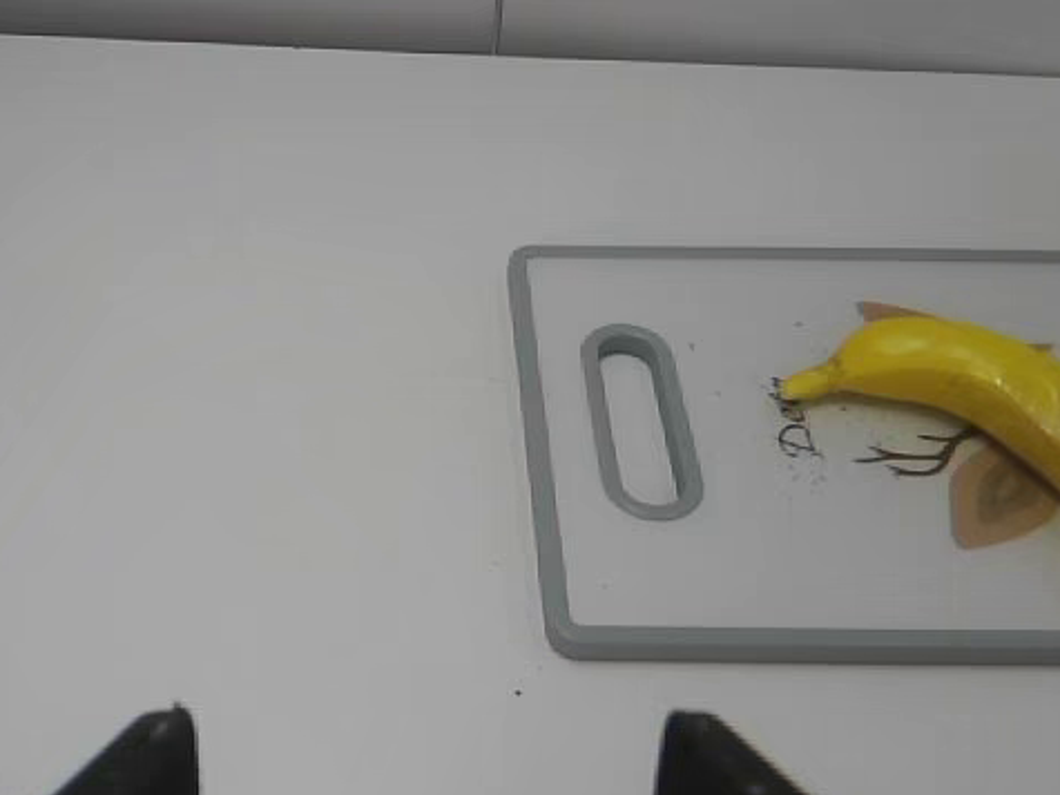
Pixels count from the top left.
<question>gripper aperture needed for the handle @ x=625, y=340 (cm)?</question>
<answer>approximately 4.1 centimeters</answer>
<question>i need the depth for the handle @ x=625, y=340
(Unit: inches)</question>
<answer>approximately 19.3 inches</answer>
